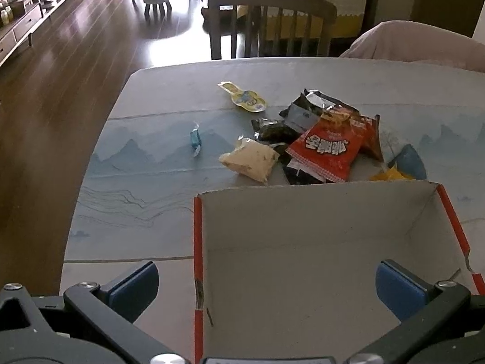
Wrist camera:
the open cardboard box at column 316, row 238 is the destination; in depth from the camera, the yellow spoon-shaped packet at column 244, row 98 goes closer
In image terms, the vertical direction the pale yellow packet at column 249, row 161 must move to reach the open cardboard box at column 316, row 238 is down.
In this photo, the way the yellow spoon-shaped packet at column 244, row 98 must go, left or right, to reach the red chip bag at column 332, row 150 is right.
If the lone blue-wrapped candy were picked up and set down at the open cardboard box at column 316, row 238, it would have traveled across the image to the right.
